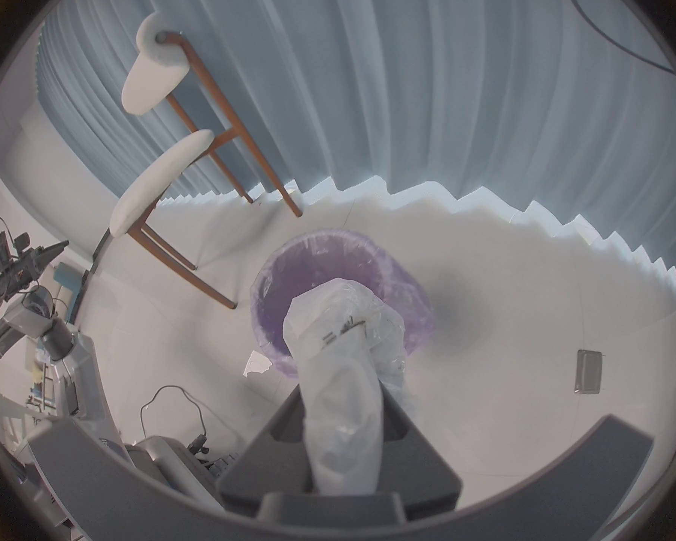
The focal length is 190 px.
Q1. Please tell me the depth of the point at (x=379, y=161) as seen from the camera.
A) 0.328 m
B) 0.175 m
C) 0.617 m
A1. C)

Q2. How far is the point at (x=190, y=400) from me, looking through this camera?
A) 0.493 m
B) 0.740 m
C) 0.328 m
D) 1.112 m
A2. A)

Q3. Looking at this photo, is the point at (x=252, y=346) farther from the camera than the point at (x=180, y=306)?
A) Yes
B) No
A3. B)

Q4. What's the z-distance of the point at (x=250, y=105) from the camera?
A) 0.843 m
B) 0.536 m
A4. B)

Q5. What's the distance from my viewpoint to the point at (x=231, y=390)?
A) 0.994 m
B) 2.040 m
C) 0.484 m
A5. C)

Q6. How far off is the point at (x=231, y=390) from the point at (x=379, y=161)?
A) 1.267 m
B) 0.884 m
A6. B)

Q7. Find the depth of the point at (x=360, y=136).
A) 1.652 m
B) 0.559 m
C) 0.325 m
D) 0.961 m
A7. B)

